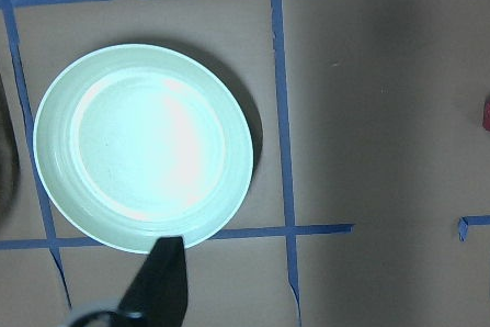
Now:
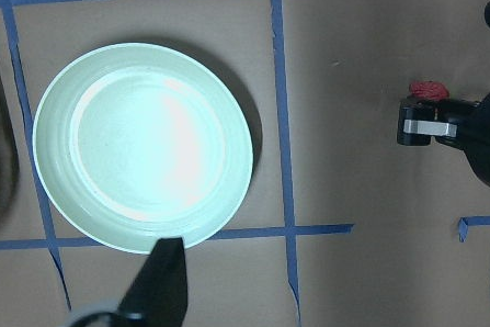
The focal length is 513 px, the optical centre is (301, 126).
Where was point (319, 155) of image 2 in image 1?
[319, 155]
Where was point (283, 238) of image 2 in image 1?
[283, 238]
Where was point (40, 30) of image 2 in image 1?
[40, 31]
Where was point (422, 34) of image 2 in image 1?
[422, 35]
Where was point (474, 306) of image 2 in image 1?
[473, 306]
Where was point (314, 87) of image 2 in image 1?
[314, 88]
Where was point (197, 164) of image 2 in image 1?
[198, 164]
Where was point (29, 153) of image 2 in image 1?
[29, 153]
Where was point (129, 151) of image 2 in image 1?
[130, 152]
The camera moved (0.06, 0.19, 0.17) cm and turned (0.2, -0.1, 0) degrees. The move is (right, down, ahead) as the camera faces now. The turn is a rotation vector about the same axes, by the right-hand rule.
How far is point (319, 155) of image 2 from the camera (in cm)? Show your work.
Match in image 1: (319, 155)
Lens distortion: small
With the camera's turn undone = (319, 155) rotated by (-0.2, 0.1, 0) degrees = (320, 157)
Parallax in y = 157 − 155 = 2 px, too small to triangulate
Depth by eye ≈ 48.6 cm
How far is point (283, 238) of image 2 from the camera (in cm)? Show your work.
Match in image 1: (283, 238)
Lens distortion: small
With the camera's turn undone = (283, 238) rotated by (-0.2, 0.1, 0) degrees = (284, 240)
Parallax in y = 240 − 238 = 2 px, too small to triangulate
Depth by eye ≈ 51.0 cm
